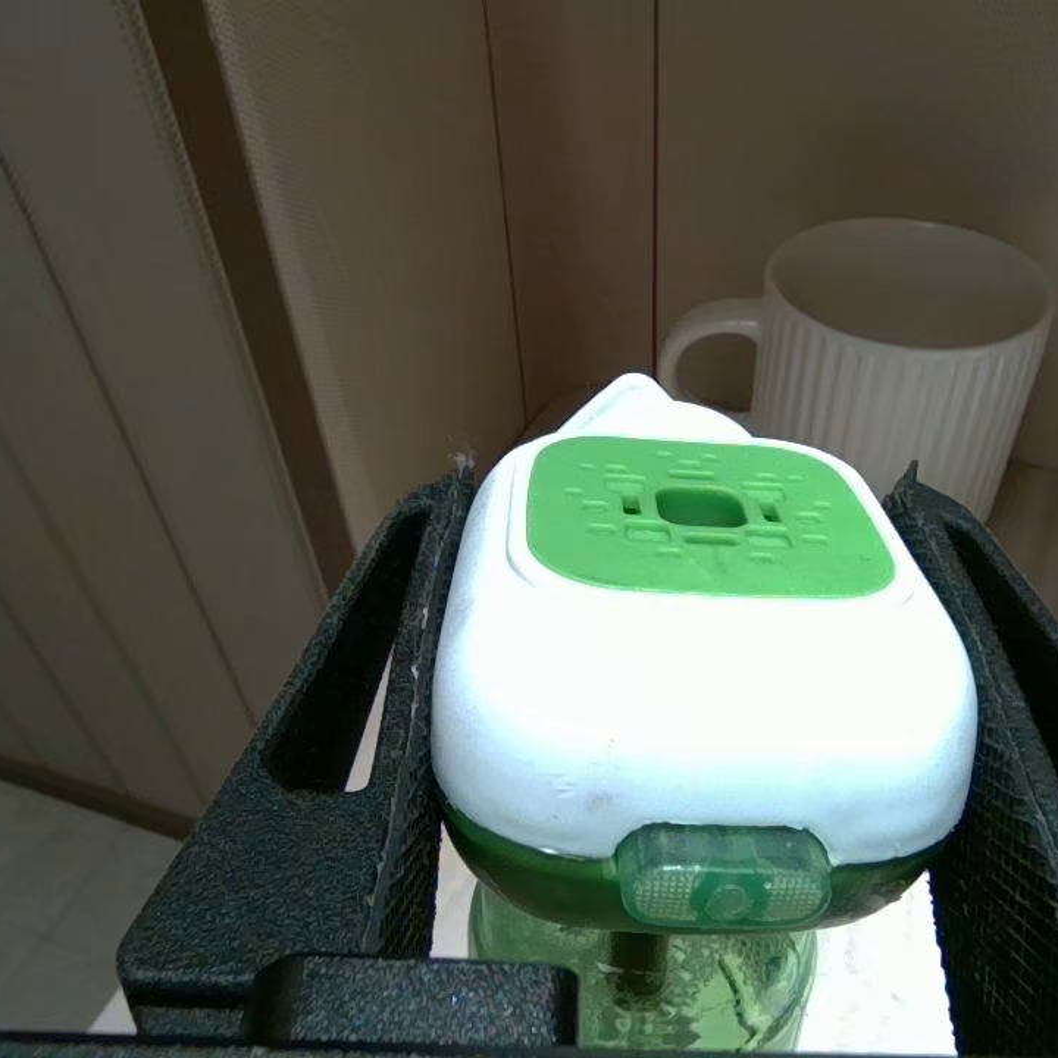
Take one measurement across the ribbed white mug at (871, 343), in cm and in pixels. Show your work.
Actual size ≈ 9.1 cm
Edges: (735, 298), (1026, 395)
Size in the image = √((1026 − 735)² + (395 − 298)²) = 307 px
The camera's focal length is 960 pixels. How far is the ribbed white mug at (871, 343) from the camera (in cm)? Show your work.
Depth = focal length × actual size ÷ size in the image = 960 × 9.1 ÷ 307 = 28.5 cm
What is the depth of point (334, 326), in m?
0.241
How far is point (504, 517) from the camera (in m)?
0.083
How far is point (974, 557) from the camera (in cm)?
9.3
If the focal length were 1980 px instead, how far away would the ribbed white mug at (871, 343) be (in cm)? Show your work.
Depth = focal length × actual size ÷ size in the image = 1980 × 9.1 ÷ 307 = 58.7 cm
